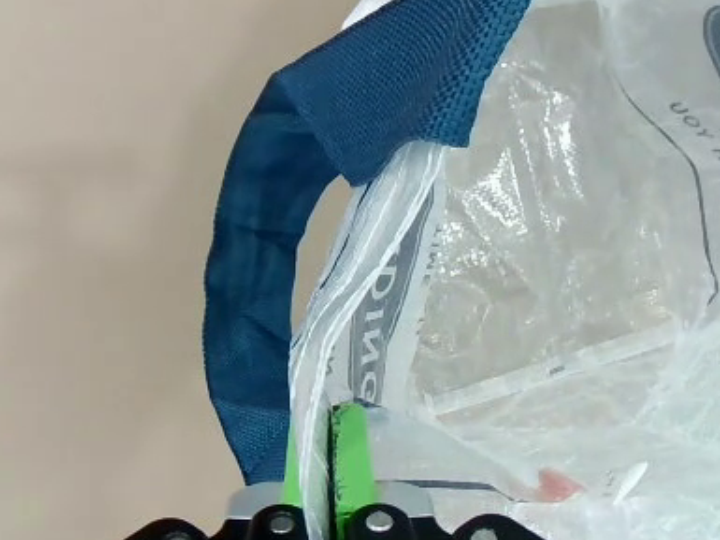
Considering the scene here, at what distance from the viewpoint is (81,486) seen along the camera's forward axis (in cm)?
35.7

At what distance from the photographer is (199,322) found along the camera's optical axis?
36.6 cm

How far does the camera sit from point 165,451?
0.368 meters

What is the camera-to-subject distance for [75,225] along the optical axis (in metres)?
0.343

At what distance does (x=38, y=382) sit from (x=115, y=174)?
12.4cm

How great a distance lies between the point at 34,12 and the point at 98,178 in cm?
10.2

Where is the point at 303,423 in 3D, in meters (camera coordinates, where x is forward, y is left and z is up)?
(0.120, 0.010, -0.028)

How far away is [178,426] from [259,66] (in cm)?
20.8

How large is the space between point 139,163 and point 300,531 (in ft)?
0.954

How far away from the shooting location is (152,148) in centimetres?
35.0

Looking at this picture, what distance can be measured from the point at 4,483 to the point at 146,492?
86 millimetres

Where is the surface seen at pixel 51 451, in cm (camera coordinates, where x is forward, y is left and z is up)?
(35.0, 17.7, -10.4)

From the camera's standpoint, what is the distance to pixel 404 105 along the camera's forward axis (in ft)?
0.372

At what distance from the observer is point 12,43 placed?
32.3 centimetres

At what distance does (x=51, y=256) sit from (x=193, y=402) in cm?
11.4

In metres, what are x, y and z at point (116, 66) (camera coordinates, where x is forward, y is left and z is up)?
(0.340, 0.132, 0.111)

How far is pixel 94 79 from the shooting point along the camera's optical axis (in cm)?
33.7

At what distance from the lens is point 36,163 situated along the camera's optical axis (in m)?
0.334
